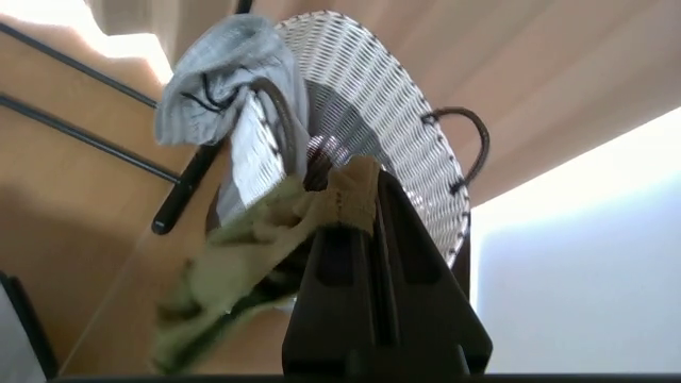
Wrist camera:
Find which of the surface at column 618, row 98 and the surface at column 545, row 211 lies farther from the camera. Answer in a sentence. -> That's the surface at column 545, row 211.
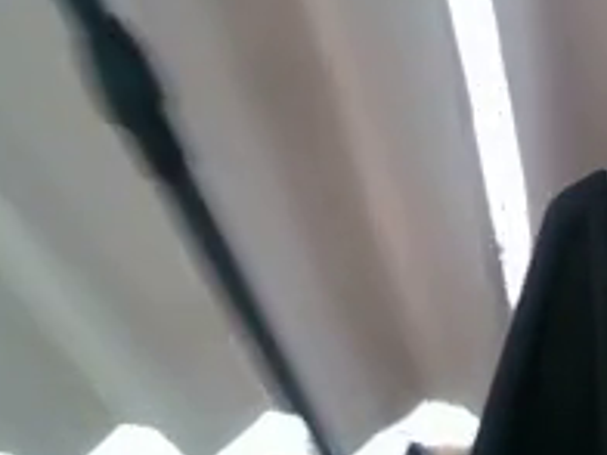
Find which of the surface at column 162, row 314 and the surface at column 469, row 13 lies farther from the camera. Answer in a sentence. -> That's the surface at column 162, row 314.
